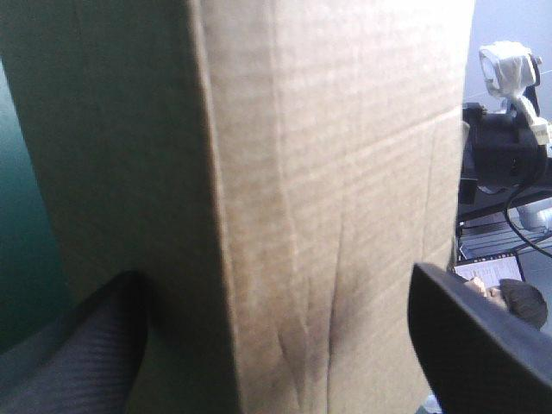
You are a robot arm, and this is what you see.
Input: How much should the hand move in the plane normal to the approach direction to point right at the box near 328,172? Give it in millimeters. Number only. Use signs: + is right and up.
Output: (13, 35)
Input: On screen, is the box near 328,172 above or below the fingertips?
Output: above
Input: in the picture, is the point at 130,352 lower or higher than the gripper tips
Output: lower
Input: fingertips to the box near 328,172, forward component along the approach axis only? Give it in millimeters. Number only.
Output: 6
